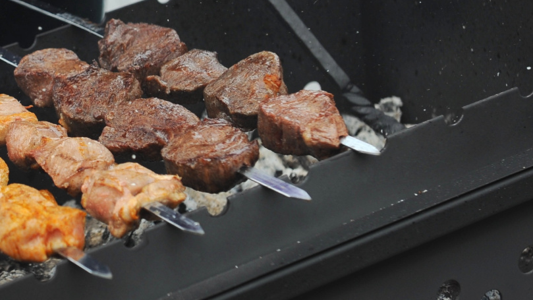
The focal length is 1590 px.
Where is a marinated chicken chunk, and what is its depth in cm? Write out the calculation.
Position in the image: (128, 194)
Opposite edges: (82, 202), (184, 187)
Size in the image = sqrt((184 - 82)^2 + (202 - 187)^2) = 103 px
Actual size ≈ 9.0 cm
Depth = focal length * actual size / size in the image = 1590 * 9.0 / 103 = 138.9 cm
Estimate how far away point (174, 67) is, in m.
1.587
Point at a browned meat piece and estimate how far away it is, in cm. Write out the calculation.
Position in the image: (144, 127)
Opposite edges: (98, 138), (196, 116)
Size in the image = sqrt((196 - 98)^2 + (138 - 116)^2) = 100 px
Actual size ≈ 9.4 cm
Depth = focal length * actual size / size in the image = 1590 * 9.4 / 100 = 149.5 cm
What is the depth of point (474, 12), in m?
1.657
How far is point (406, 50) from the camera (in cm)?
174.6
